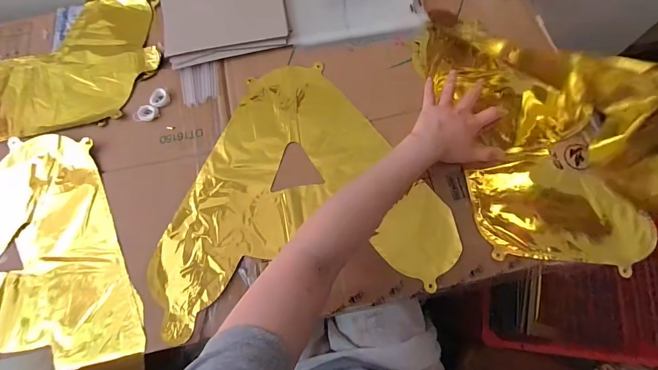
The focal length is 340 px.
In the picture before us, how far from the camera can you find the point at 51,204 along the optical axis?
48.6 cm

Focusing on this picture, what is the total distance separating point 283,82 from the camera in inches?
20.45

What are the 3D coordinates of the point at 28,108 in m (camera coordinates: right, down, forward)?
(-0.472, -0.120, 0.534)

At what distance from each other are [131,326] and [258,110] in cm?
33.8

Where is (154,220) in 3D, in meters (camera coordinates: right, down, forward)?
(-0.239, 0.049, 0.465)

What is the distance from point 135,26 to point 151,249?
16.24 inches

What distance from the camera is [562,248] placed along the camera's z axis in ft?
1.476

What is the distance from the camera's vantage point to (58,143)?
49.4 centimetres

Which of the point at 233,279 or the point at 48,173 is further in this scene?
the point at 48,173

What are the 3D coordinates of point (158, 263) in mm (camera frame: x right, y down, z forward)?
(-224, 103, 445)

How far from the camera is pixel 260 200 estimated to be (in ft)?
1.537

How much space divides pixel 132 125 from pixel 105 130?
45 mm

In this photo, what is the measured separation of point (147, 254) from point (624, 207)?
632 millimetres

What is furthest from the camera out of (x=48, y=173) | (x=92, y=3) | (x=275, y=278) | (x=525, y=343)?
(x=525, y=343)

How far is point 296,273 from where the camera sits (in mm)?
322

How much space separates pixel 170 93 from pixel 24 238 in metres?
0.284

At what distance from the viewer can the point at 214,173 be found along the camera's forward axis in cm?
48.0

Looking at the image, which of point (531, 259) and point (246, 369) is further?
point (531, 259)

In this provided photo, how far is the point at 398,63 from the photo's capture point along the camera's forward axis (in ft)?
1.792

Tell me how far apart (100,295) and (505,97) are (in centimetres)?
65.1

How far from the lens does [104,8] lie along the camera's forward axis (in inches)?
23.43

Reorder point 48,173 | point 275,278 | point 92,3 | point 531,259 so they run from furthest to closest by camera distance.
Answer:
point 92,3 → point 48,173 → point 531,259 → point 275,278

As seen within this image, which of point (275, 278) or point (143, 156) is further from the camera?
point (143, 156)
